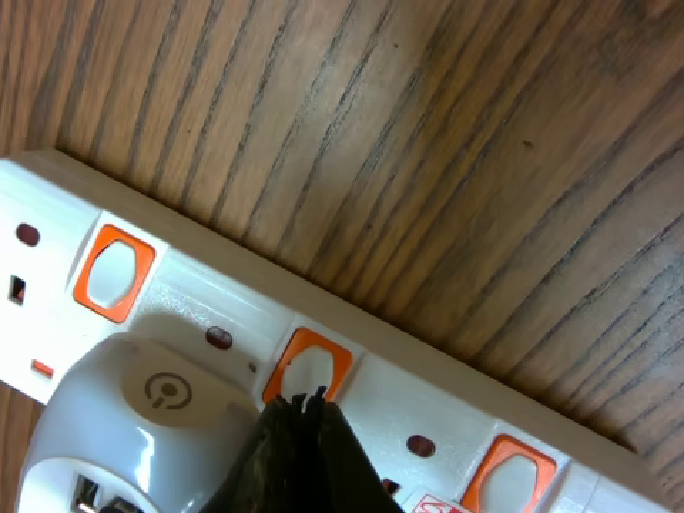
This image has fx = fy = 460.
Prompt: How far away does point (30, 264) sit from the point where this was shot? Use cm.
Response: Looks like 11.1 cm.

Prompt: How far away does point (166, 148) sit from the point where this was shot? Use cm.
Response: Looks like 12.1 cm.

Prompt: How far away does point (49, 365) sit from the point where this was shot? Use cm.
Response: Looks like 12.1 cm.

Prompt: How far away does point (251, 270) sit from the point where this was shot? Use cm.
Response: Looks like 11.6 cm.

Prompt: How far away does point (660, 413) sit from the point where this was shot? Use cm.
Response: Looks like 12.4 cm.

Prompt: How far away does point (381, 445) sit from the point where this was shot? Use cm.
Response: Looks like 11.1 cm.

